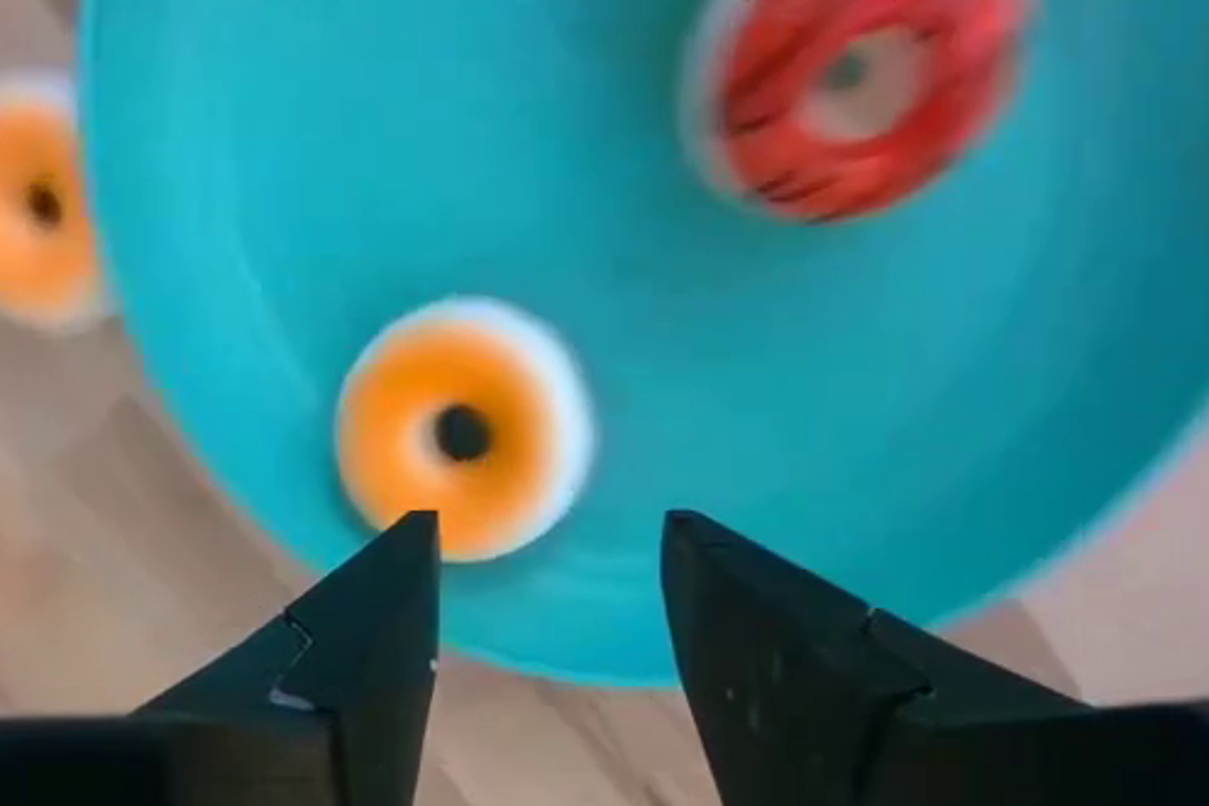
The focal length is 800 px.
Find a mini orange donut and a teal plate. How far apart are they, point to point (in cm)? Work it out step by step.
Mini orange donut: pixel (465, 421), depth ≈ 14.9 cm
Teal plate: pixel (895, 384), depth ≈ 15.0 cm
Difference in the image plane ≈ 8.2 cm
Depth difference = 15.0 - 14.9 = 0.1 cm
Distance = sqrt(difference in the image plane^2 + depth difference^2) = sqrt(8.2^2 + 0.1^2) = 8.2 cm
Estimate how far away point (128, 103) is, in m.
0.140
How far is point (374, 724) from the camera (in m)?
0.067
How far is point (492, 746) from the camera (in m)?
0.195
